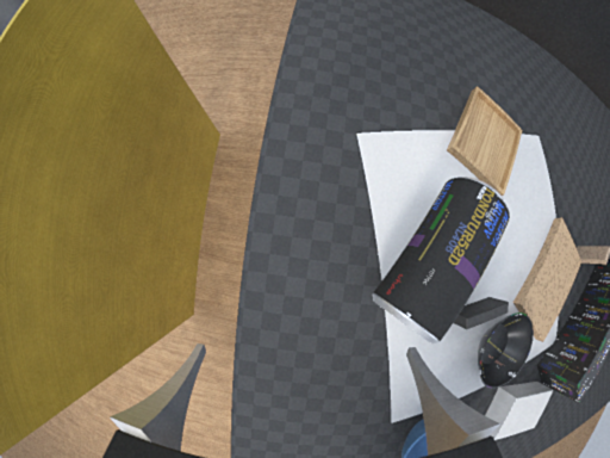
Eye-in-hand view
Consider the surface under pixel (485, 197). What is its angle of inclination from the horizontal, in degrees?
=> around 23°
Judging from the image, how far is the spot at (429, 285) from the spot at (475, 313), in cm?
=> around 8.9 centimeters
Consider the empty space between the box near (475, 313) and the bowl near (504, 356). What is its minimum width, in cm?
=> around 0.6 centimeters
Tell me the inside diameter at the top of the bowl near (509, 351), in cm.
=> around 8.3 centimeters
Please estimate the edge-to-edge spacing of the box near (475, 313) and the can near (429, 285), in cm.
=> around 2.2 centimeters
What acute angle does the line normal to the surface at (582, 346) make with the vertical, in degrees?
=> around 90°
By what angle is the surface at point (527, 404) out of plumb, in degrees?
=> around 90°
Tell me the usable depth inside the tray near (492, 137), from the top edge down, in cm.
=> around 0.8 centimeters
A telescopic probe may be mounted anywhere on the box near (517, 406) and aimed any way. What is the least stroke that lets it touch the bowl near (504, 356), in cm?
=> around 3.1 centimeters
